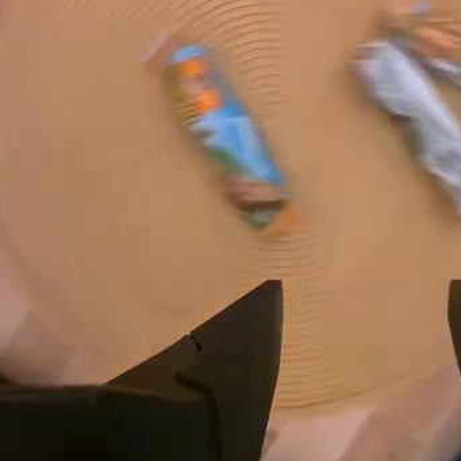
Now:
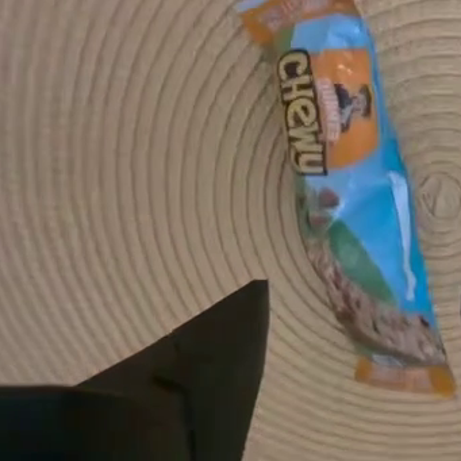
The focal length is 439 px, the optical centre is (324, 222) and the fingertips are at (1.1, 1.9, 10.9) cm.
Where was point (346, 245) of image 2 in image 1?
[223, 156]
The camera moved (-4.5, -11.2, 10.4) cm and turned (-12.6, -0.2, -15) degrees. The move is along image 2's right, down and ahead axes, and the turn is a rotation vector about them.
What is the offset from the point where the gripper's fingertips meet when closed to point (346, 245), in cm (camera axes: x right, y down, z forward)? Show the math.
Same point in image 1: (223, 156)
Lens distortion: small
With the camera's turn undone = (223, 156) rotated by (12.6, 0.2, 15) degrees = (253, 27)
Disparity in y = 27 - 245 = -218 px
Pixels from centre = 27 - 222 = -195 px
Depth = (focal length × move down - pixels from centre × move ahead) / disparity = (439 × (-11.2) - (-195) × 10.4) / (-218) = (-4916.8 - (-2028)) / (-218) = -2888.8 / (-218) = 13.3 cm
Right of the camera = (x - centre x) × depth / focal length = (346 - 324) × 13.3 / 439 = 0.7 cm
Down from the camera = (y - centre y) × depth / focal length = (245 - 222) × 13.3 / 439 = 0.7 cm
From the fingertips = (right, down, depth) - fingertips = (0.7, 0.7, 13.3) - (1.1, 1.9, 10.9) = (-0.4, -1.2, 2.4) cm
Between the fingers? no
